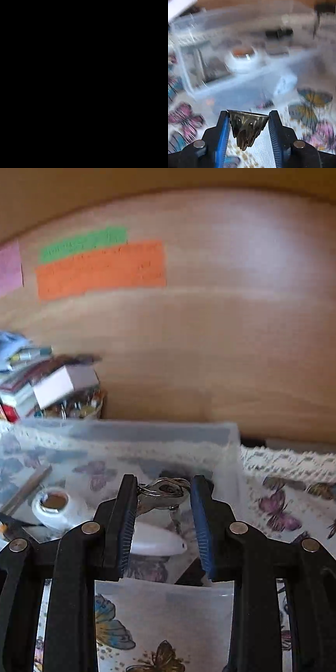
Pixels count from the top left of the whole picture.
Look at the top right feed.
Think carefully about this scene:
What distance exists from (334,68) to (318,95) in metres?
0.087

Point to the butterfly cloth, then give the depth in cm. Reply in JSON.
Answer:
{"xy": [331, 140], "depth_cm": 16.8}

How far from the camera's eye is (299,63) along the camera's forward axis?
0.544 ft

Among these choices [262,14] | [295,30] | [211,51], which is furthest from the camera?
[295,30]

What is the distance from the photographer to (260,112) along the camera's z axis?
0.190 metres

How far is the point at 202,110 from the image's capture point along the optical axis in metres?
0.185

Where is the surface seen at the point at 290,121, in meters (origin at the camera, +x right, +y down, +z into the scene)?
(0.049, 0.047, 0.185)

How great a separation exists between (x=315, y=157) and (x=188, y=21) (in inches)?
9.71

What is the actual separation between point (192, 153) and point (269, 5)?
287 mm

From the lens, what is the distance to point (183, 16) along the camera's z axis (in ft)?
0.855

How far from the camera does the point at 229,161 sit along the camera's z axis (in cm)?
14.8

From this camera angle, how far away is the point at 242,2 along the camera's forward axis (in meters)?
0.356

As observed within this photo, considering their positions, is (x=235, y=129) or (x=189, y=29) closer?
(x=235, y=129)

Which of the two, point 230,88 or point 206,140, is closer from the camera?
point 206,140

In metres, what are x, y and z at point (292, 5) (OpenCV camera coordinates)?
(0.090, -0.171, 0.294)

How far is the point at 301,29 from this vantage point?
0.343 metres

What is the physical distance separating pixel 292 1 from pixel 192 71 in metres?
0.249

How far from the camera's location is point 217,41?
0.289 m
